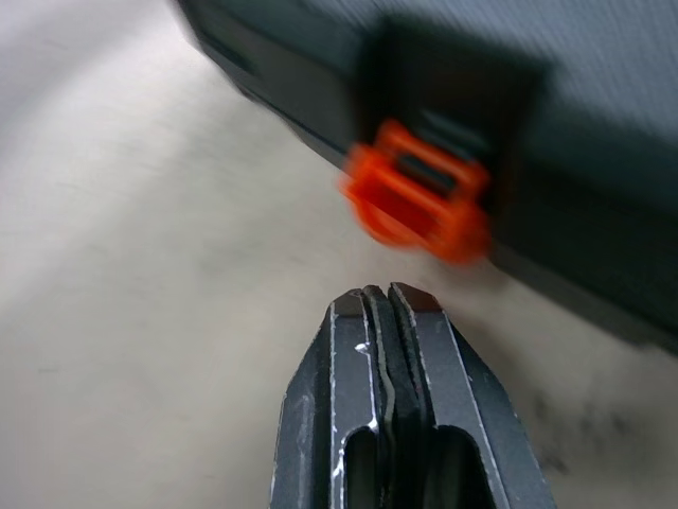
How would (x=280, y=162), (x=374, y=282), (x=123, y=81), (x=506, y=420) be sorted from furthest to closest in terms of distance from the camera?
(x=123, y=81), (x=280, y=162), (x=374, y=282), (x=506, y=420)

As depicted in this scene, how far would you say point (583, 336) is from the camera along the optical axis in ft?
0.30

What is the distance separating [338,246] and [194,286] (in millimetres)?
49

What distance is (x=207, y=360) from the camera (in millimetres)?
124

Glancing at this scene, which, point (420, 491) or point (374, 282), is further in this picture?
point (374, 282)

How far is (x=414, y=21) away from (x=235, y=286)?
89mm

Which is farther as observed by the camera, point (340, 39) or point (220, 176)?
point (220, 176)

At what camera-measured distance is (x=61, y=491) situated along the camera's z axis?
0.12 m

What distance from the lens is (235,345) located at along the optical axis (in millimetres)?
123

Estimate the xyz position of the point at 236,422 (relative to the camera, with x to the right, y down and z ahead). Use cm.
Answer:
(-2.7, 4.6, 11.5)

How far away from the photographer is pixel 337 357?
6.6cm

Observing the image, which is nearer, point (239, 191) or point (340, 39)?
point (340, 39)

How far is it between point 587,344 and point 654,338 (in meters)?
0.02

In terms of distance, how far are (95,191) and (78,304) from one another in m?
0.05

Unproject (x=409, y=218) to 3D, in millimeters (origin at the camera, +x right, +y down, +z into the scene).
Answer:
(16, -8, 86)

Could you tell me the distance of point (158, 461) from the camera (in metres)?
0.12

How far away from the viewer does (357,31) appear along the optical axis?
0.08 m

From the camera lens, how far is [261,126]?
0.489 feet

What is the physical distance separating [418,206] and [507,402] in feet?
0.13

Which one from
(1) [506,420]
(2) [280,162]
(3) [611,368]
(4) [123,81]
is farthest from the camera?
(4) [123,81]

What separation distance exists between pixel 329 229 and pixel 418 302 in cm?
5.4

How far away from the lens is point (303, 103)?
0.333ft

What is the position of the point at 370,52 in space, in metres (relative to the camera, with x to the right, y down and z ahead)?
(0.007, -0.038, 0.076)
